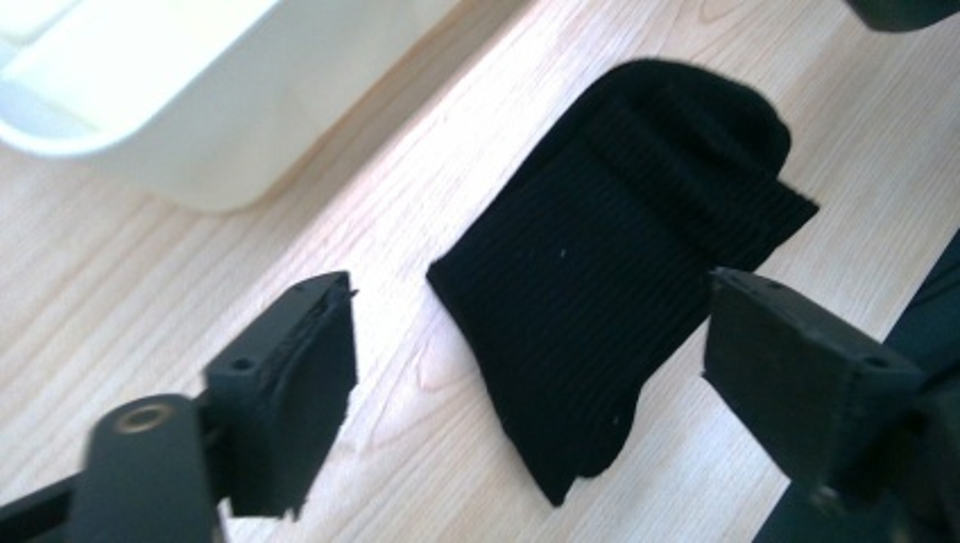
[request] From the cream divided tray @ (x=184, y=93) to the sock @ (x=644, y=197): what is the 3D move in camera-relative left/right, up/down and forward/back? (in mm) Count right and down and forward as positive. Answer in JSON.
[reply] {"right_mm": 136, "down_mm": 16, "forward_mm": 65}
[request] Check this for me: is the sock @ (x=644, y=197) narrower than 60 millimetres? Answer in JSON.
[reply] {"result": false}
